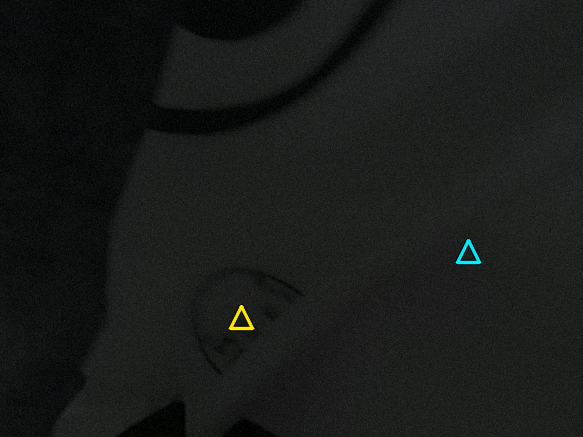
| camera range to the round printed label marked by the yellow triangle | 14.7 cm |
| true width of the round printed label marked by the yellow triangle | 2.3 cm |
